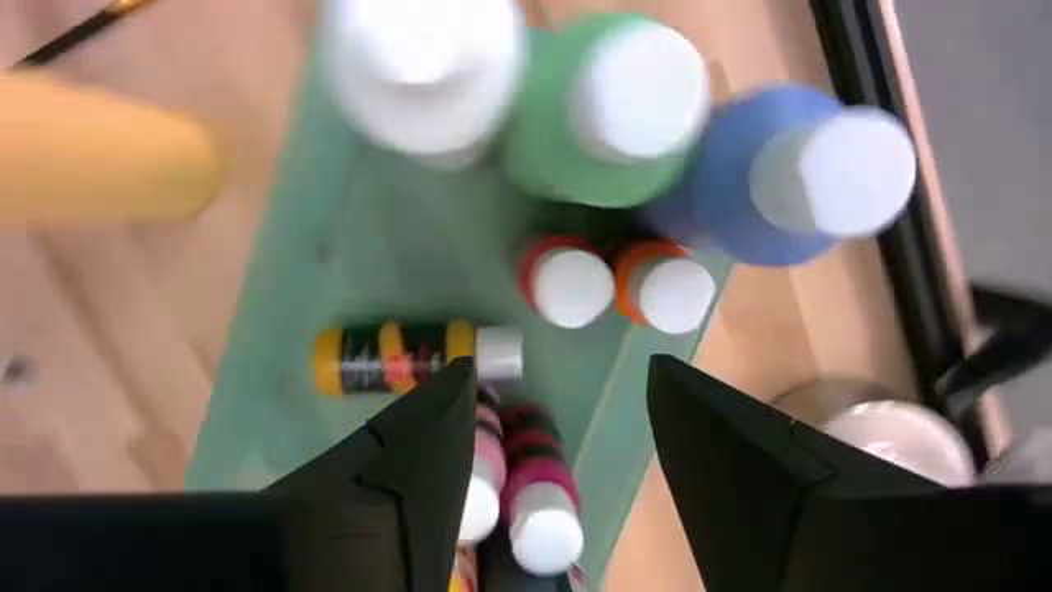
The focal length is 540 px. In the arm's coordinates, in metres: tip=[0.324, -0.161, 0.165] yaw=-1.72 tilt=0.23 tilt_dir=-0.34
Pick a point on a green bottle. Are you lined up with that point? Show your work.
Green bottle: pixel (612, 112)
Spot straight below the gripper: (544, 317)
Error right in the image ≈ 0.008 m
Error up in the image ≈ 0.056 m
Image right, in the arm's axes = (cos(yaw), sin(yaw)) = (cos(-1.72), sin(-1.72)) = (-0.149, -0.989)
Image up, in the arm's axes = (-sin(yaw), cos(yaw)) = (0.989, -0.149)
Move = error right × image right + error up × image up = 0.008 × (-0.149, -0.989) + 0.056 × (0.989, -0.149) = (0.054, -0.016) m
Target = tip + move = (0.324, -0.161) + (0.054, -0.016) = (0.378, -0.177) m
Length of the move = √(0.054² + (-0.016)²) = 0.056 m
Lined up (within 0.02 m)? 0.056 ≥ 0.02, so no
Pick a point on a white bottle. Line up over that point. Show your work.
White bottle: pixel (421, 56)
Spot straight below the gripper: (544, 317)
Error right in the image ≈ -0.031 m
Error up in the image ≈ 0.065 m
Image right, in the arm's axes = (cos(yaw), sin(yaw)) = (cos(-1.72), sin(-1.72)) = (-0.149, -0.989)
Image up, in the arm's axes = (-sin(yaw), cos(yaw)) = (0.989, -0.149)
Move = error right × image right + error up × image up = -0.031 × (-0.149, -0.989) + 0.065 × (0.989, -0.149) = (0.069, 0.021) m
Target = tip + move = (0.324, -0.161) + (0.069, 0.021) = (0.393, -0.140) m
Length of the move = √(0.069² + 0.021²) = 0.072 m
Lined up to begin with (within 0.02 m)? 0.072 ≥ 0.02, so no
